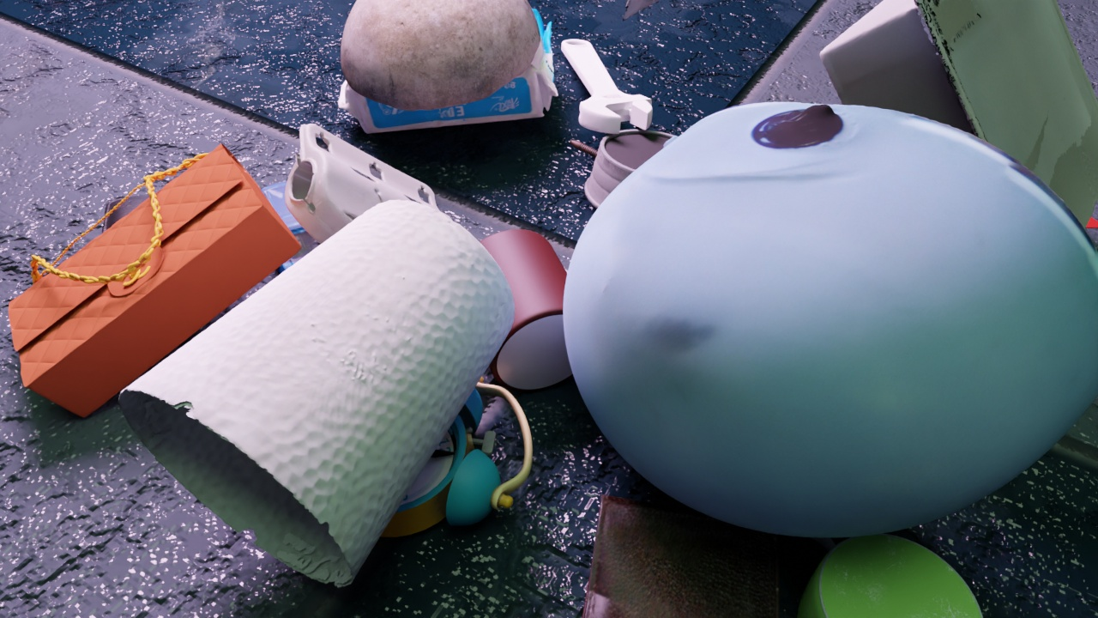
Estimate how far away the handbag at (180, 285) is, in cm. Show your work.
Edges: (22, 382), (265, 196)
Actual size ≈ 19.9 cm
Size in pixels = sqrt((265 - 22)^2 + (382 - 196)^2) = 306 px
Focal length ≈ 790 px
Distance = focal length * actual size / size in pixels = 790 * 19.9 / 306 = 51.4 cm
